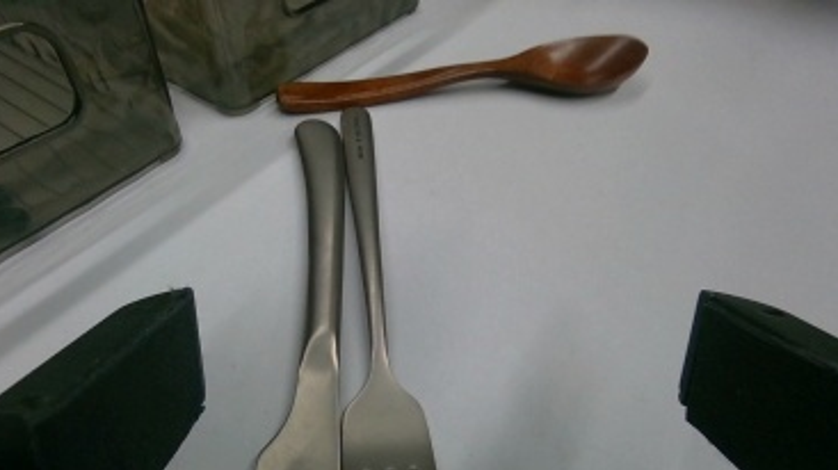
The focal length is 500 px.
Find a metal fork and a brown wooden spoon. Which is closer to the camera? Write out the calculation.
Metal fork: at (389, 452), depth ≈ 12.8 cm
Brown wooden spoon: at (583, 65), depth ≈ 23.6 cm
Comparison: 12.8 < 23.6
Closer: metal fork
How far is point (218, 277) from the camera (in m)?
0.162
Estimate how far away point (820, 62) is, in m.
0.290
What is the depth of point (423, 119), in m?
0.224
